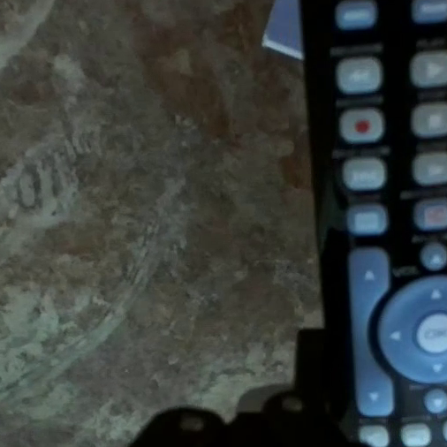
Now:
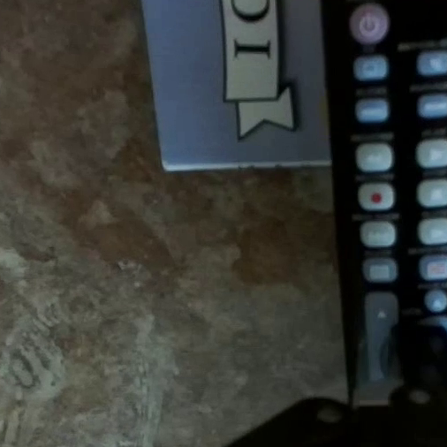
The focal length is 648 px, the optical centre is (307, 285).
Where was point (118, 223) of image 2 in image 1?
[193, 78]
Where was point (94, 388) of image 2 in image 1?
[93, 232]
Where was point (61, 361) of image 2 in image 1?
[73, 193]
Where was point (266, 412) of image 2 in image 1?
[251, 315]
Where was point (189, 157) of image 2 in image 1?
[289, 39]
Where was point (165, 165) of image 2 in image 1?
[264, 39]
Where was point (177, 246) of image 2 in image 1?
[238, 121]
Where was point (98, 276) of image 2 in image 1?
[150, 121]
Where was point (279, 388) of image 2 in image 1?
[273, 295]
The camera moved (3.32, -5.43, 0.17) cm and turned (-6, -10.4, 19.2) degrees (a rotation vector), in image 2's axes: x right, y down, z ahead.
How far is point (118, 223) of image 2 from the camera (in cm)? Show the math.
Same point in image 1: (193, 78)
Lens distortion: small
Corrected for the turn = (193, 78) rotated by (6, 10.4, -19.2) degrees = (234, 39)
Parallax in y = 39 - 223 = -184 px
Pixels from centre = 39 - 285 = -246 px
Depth = (focal length · move down - pixels from centre · move ahead) / parallax = (648 · (-5.43) - (-246) · 0.17) / (-184) = (-3518.64 - (-41.82)) / (-184) = -3476.82 / (-184) = 18.9 cm
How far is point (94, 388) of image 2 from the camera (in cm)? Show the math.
Same point in image 1: (93, 232)
Lens distortion: small
Corrected for the turn = (93, 232) rotated by (6, 10.4, -19.2) degrees = (198, 220)
Parallax in y = 220 - 388 = -168 px
Pixels from centre = 220 - 285 = -65 px
Depth = (focal length · move down - pixels from centre · move ahead) / parallax = (648 · (-5.43) - (-65) · 0.17) / (-168) = (-3518.64 - (-11.05)) / (-168) = -3507.59 / (-168) = 20.9 cm
